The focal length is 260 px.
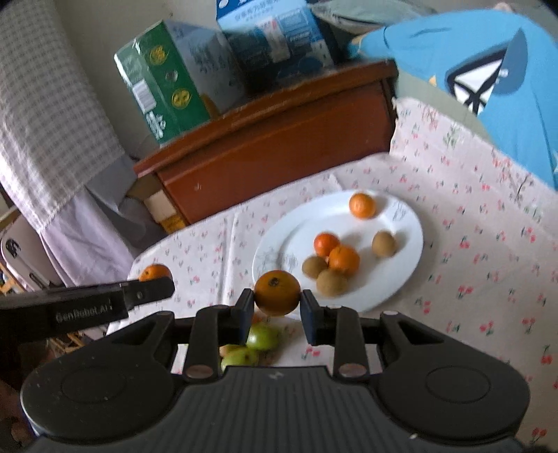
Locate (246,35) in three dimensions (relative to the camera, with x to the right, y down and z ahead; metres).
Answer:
(-0.071, -0.487, 0.496)

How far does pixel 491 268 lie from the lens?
0.618 feet

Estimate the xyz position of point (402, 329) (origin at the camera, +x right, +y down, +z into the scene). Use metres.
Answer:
(0.043, 0.032, 0.076)

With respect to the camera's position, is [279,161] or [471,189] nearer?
[471,189]

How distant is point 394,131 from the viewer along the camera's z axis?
1.270 feet

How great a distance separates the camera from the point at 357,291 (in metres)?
0.24

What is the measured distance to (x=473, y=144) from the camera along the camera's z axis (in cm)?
21.4

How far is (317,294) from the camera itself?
0.26 metres

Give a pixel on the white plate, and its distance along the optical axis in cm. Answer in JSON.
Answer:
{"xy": [405, 275], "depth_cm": 22.3}

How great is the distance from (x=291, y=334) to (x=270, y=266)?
3.80 inches

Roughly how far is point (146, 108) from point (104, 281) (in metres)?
0.50

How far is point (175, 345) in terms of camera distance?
0.08m

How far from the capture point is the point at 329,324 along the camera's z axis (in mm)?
95

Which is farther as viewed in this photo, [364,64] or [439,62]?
[364,64]

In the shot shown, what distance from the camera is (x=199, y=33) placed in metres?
0.39

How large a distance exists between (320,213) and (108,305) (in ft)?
0.98

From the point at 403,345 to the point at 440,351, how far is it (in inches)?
0.47

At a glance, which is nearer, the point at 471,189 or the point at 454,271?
the point at 454,271
